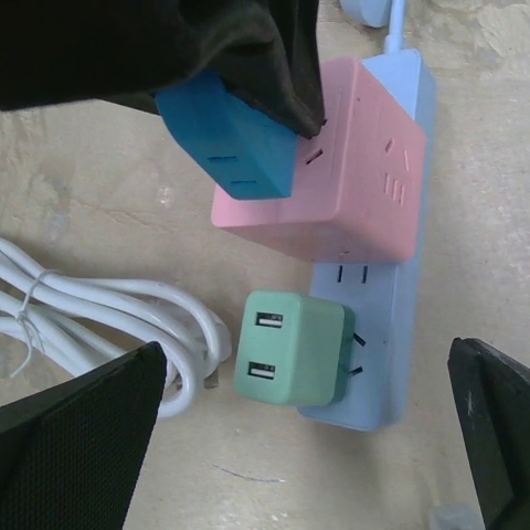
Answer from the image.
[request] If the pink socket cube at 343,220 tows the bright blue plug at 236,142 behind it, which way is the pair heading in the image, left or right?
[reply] right
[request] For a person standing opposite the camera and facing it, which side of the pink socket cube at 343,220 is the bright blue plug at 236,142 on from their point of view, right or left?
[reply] right
